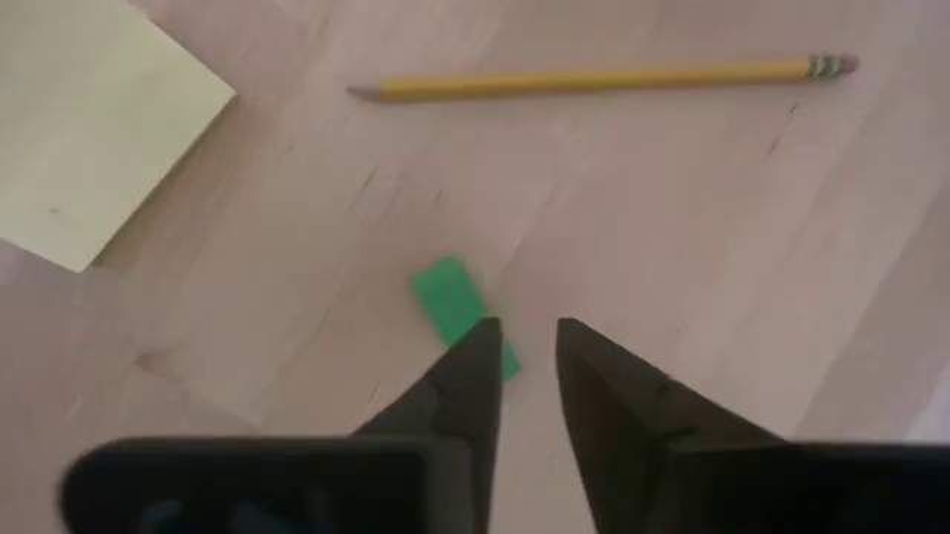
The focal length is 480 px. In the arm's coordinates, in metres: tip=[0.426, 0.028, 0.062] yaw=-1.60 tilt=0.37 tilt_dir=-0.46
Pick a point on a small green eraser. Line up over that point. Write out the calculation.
Small green eraser: at (453, 303)
Spot straight below the gripper: (474, 310)
Error right in the picture ≈ -0.007 m
Error up in the picture ≈ 0.003 m
Picture right, in the arm's axes = (cos(yaw), sin(yaw)) = (cos(-1.60), sin(-1.60)) = (-0.029, -1.000)
Picture up, in the arm's axes = (-sin(yaw), cos(yaw)) = (1.000, -0.029)
Move = error right × picture right + error up × picture up = -0.007 × (-0.029, -1.000) + 0.003 × (1.000, -0.029) = (0.003, 0.007) m
Goal = tip + move = (0.426, 0.028) + (0.003, 0.007) = (0.429, 0.035) m
Length of the move = √(0.003² + 0.007²) = 0.008 m
Lined up to begin with (within 0.02 m)? 0.008 < 0.02, so yes
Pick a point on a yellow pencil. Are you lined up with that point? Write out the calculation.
Yellow pencil: at (593, 77)
Spot straight below the gripper: (474, 310)
Error right in the picture ≈ 0.042 m
Error up in the picture ≈ 0.082 m
Picture right, in the arm's axes = (cos(yaw), sin(yaw)) = (cos(-1.60), sin(-1.60)) = (-0.029, -1.000)
Picture up, in the arm's axes = (-sin(yaw), cos(yaw)) = (1.000, -0.029)
Move = error right × picture right + error up × picture up = 0.042 × (-0.029, -1.000) + 0.082 × (1.000, -0.029) = (0.081, -0.044) m
Goal = tip + move = (0.426, 0.028) + (0.081, -0.044) = (0.507, -0.016) m
Length of the move = √(0.081² + (-0.044)²) = 0.092 m
Lined up (within 0.02 m)? 0.092 ≥ 0.02, so no
